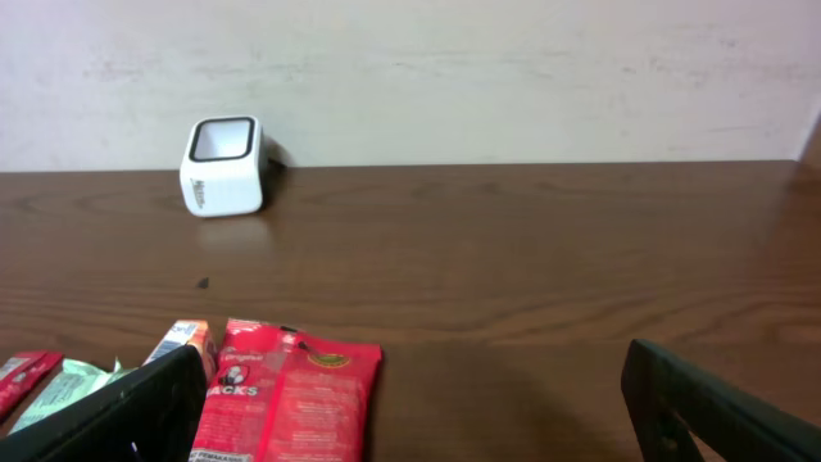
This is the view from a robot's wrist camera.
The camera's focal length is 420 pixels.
the red snack packet at [30, 365] left/right of gripper ... Left.
the red snack packet at [30, 365] distance from lens ... 29.8 cm.
